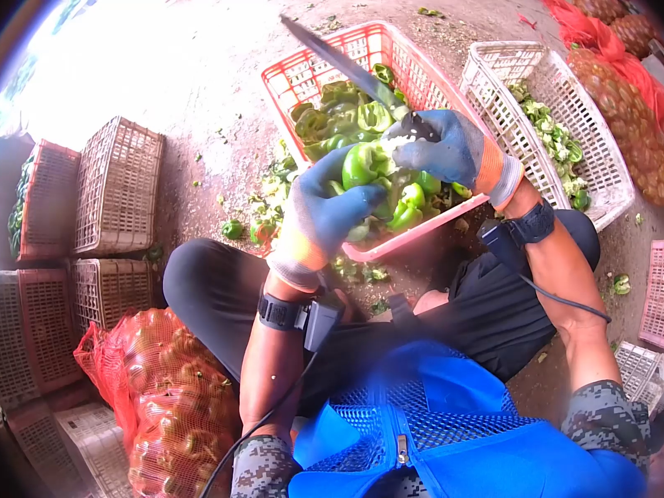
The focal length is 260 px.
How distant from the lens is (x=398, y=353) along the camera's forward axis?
360mm

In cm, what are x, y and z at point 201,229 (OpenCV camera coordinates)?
(-44.3, -7.2, 79.0)

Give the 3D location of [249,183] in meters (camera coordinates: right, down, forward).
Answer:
(-0.262, -0.209, 0.764)

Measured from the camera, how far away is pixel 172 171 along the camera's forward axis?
0.836 m

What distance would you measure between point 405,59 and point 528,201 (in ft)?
1.637

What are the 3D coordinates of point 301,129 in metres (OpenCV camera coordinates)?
(-0.075, -0.283, 0.555)

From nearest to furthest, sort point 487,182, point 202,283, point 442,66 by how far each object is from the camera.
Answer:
1. point 487,182
2. point 202,283
3. point 442,66

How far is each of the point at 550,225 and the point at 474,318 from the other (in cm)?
17.5

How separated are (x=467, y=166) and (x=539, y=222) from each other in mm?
102

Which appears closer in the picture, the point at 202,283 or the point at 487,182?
the point at 487,182

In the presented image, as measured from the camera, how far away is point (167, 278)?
0.301m

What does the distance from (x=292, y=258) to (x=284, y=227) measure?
0.033 meters

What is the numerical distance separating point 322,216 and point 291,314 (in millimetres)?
114

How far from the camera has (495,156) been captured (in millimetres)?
206

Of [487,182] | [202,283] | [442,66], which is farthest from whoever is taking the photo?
[442,66]

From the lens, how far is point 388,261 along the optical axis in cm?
68.7

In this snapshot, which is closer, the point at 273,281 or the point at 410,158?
the point at 410,158

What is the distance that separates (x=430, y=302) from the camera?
55.7 centimetres

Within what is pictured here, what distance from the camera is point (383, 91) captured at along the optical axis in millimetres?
646

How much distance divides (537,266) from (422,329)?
0.188 metres

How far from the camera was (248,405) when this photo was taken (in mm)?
279

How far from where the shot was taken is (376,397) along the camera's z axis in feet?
1.041
